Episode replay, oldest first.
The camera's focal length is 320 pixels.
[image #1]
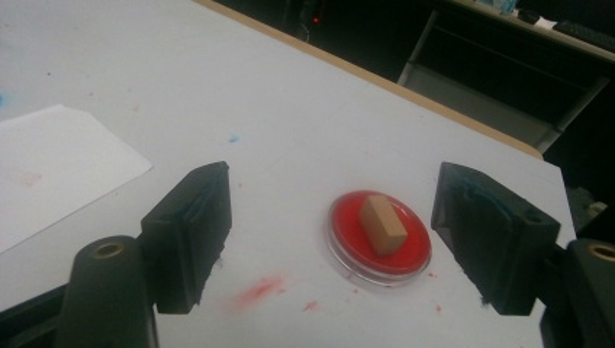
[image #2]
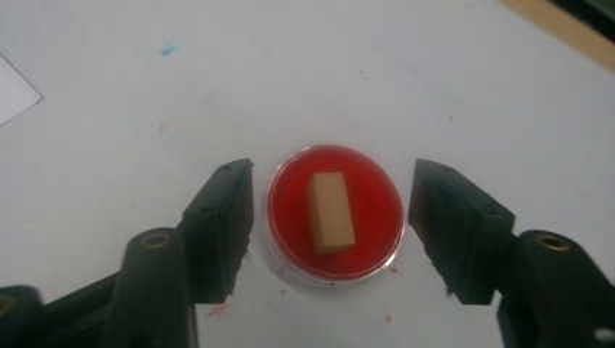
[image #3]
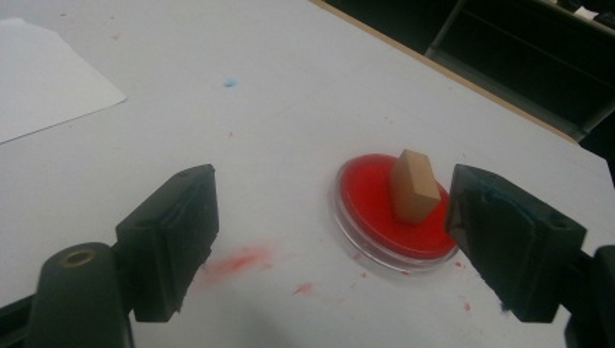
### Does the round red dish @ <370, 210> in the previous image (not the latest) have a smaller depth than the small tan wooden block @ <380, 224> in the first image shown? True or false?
True

